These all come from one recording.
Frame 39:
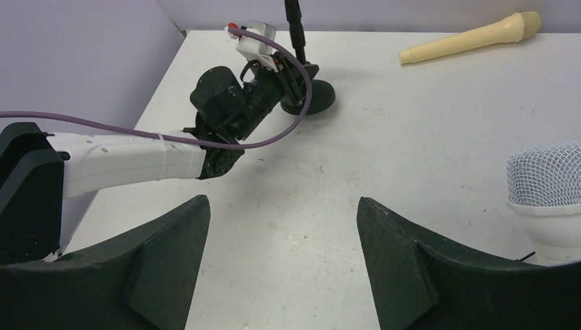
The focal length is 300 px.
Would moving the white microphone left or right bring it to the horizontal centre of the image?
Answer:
Left.
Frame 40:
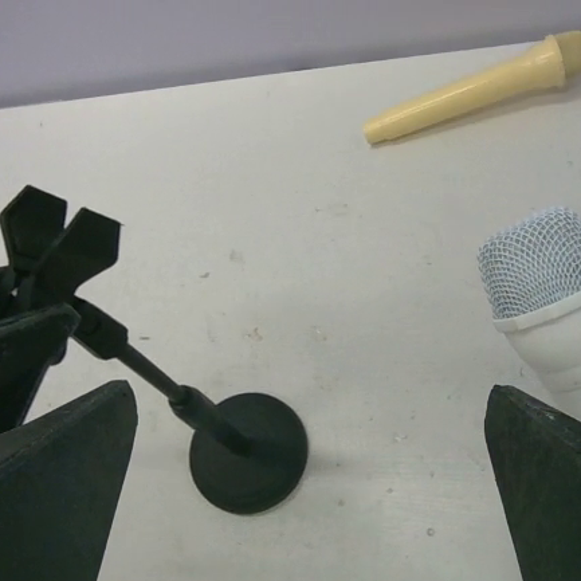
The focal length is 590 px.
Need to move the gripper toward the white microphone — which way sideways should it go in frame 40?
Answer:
Right.
